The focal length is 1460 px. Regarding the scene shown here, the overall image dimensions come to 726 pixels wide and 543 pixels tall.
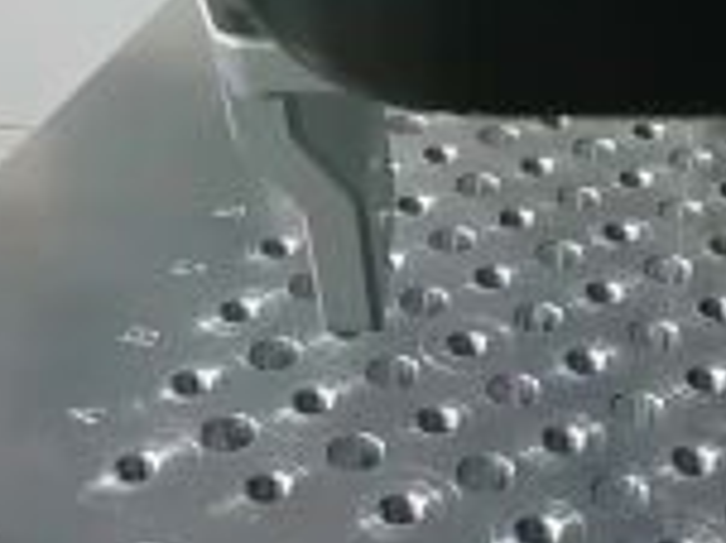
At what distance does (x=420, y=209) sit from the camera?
27.7 cm

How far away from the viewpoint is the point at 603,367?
0.773 ft

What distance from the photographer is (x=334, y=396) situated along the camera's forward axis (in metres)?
0.233

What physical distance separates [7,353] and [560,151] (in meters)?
0.114

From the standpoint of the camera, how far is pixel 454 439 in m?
0.223

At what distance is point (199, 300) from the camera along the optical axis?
256 mm

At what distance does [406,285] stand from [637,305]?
0.040 m

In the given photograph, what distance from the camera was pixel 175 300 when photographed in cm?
25.6

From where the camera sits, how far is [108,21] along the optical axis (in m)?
1.525

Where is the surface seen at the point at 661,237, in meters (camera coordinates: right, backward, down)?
(0.055, -0.267, -0.006)

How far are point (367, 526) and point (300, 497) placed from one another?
0.012 metres

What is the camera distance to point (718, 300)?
0.250 meters

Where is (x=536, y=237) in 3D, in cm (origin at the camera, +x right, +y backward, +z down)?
(3.2, -26.8, -0.6)

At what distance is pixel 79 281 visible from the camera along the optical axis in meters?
0.262

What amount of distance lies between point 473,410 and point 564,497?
24mm

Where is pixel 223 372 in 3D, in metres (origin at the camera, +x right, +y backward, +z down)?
(-0.022, -0.239, 0.016)
